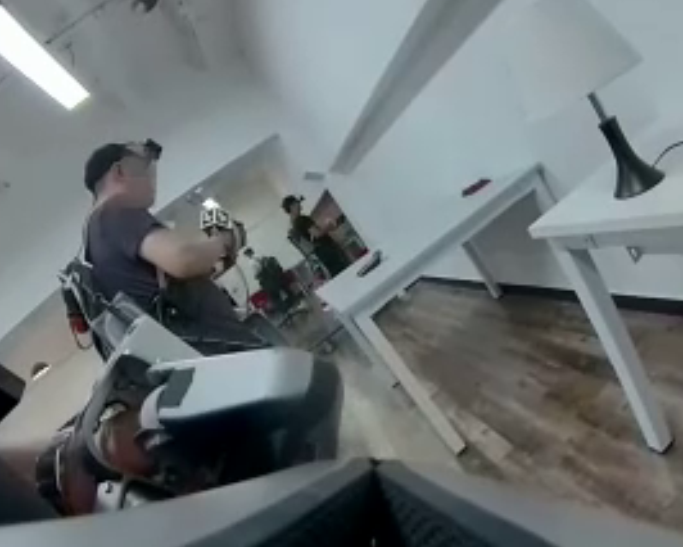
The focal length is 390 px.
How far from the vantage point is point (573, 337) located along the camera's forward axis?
4.893 feet

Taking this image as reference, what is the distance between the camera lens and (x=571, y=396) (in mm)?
1220

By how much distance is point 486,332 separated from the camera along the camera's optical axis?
6.807 ft

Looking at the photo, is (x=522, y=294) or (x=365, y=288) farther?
(x=522, y=294)

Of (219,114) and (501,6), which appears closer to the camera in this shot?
(501,6)

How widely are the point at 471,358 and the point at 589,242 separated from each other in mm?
1421

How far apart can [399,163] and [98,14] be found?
2334 millimetres

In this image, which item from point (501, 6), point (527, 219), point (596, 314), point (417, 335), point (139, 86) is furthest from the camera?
point (139, 86)

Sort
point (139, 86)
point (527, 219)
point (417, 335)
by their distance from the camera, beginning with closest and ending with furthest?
point (527, 219) < point (417, 335) < point (139, 86)

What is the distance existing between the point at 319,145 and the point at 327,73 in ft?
3.677

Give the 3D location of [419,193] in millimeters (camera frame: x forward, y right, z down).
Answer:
(2551, 526, -541)

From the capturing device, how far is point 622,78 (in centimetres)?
85.4

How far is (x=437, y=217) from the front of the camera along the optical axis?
5.741 feet

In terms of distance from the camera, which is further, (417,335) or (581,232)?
(417,335)

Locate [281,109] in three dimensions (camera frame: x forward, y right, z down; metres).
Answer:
(3.703, -0.618, -1.636)

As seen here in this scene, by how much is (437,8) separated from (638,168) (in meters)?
1.092

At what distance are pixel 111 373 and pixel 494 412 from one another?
1.559 metres

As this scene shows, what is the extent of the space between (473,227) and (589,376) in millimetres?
712

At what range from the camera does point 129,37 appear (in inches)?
103.51

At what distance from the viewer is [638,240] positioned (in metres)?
0.519

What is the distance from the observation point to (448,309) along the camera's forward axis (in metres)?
2.734

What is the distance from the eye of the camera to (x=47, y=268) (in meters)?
3.321

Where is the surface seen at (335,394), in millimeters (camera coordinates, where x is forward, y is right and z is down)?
(144, -3, 46)
